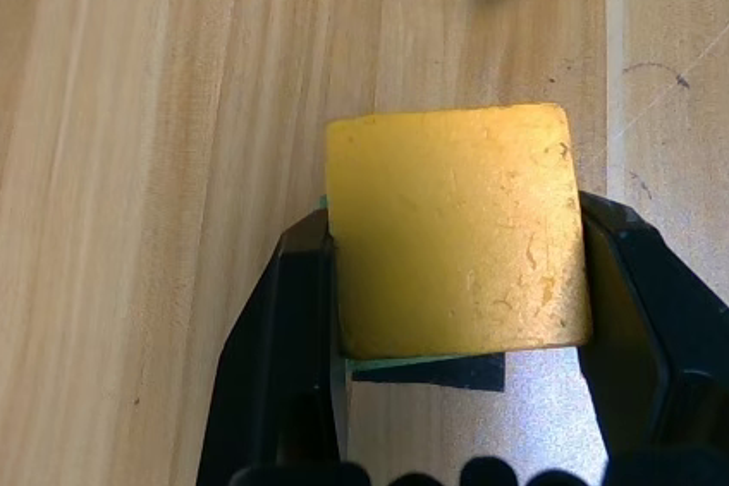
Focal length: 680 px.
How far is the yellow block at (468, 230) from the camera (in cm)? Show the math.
Physical size ≈ 3.9 cm
Edges: (336, 242), (580, 221)
Apparent size = sqrt((580 - 336)^2 + (242 - 221)^2) = 245 px
Distance = focal length * physical size / apparent size = 680 * 3.9 / 245 = 10.8 cm
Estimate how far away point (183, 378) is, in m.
0.227
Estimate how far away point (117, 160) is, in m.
0.248
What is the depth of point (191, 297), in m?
0.233
